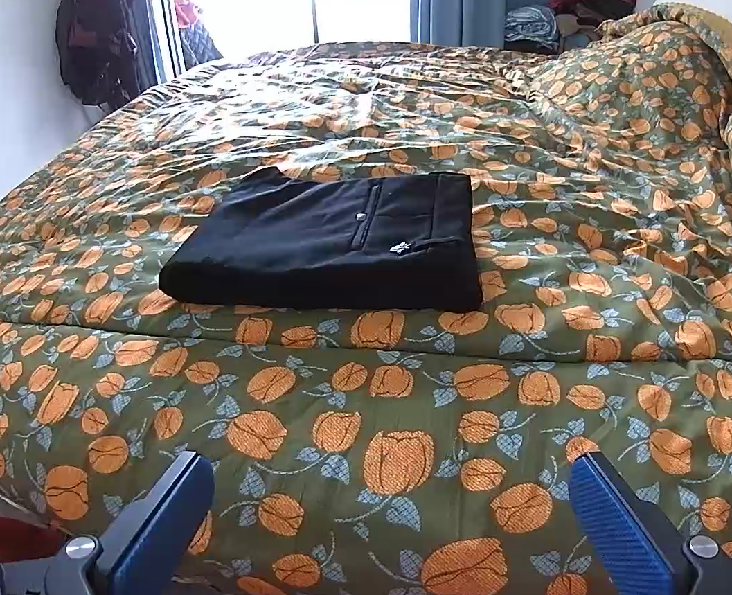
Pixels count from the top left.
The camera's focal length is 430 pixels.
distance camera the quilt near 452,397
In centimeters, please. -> 30.7 cm.
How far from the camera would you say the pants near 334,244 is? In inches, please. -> 16.3 in.
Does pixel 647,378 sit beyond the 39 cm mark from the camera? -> No.
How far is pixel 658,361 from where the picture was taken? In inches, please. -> 12.3 in.
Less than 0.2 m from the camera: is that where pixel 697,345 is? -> No.
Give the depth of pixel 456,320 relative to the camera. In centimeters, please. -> 36.9 cm.
